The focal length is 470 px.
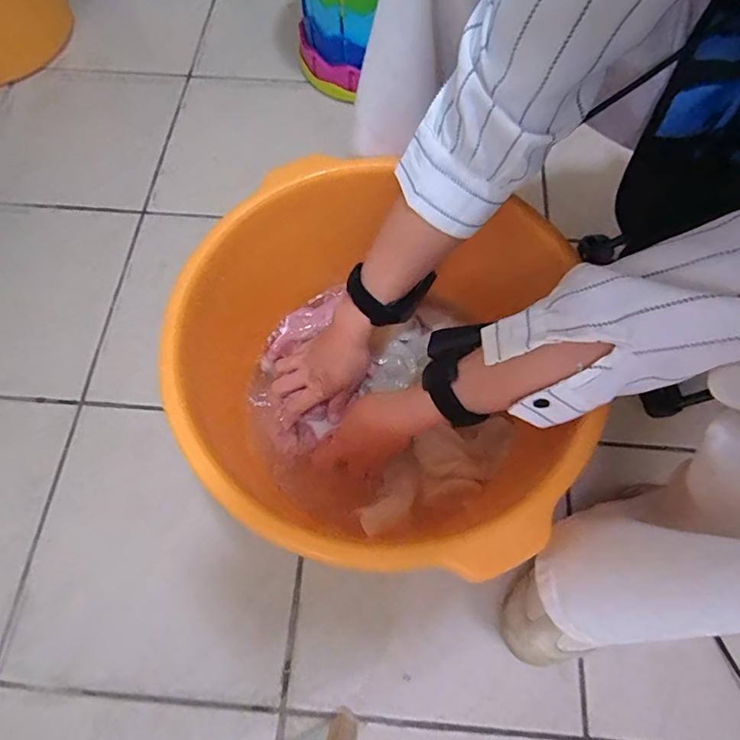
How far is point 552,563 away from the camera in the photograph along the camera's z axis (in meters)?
0.34

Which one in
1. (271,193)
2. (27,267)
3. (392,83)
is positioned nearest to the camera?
(392,83)

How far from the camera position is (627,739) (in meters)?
0.47

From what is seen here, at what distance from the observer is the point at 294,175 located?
43.8cm

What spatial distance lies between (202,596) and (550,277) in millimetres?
487

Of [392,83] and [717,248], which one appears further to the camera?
[392,83]

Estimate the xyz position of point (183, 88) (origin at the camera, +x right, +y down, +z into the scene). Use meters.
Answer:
(-0.323, -0.489, 0.822)

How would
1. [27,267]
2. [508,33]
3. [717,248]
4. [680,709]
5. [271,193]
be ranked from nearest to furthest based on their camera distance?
[717,248]
[508,33]
[271,193]
[680,709]
[27,267]

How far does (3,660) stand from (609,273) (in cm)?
66.7

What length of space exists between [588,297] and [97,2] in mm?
1117

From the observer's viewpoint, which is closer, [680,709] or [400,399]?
[400,399]

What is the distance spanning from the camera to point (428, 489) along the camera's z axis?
1.649 feet

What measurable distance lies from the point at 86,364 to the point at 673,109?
69.0cm

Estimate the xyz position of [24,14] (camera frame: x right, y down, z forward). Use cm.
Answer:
(-65.5, -67.3, 89.7)

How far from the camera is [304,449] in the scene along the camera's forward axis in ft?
1.73

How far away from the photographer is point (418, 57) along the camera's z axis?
379 millimetres

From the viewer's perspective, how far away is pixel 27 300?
0.66 m

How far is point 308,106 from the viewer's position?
2.611 feet

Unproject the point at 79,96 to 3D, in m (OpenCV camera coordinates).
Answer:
(-0.503, -0.473, 0.820)

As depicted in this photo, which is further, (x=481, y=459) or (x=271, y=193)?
(x=481, y=459)

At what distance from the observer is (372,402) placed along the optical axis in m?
0.44

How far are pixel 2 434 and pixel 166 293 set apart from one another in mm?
266

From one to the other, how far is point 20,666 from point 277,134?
2.554 feet
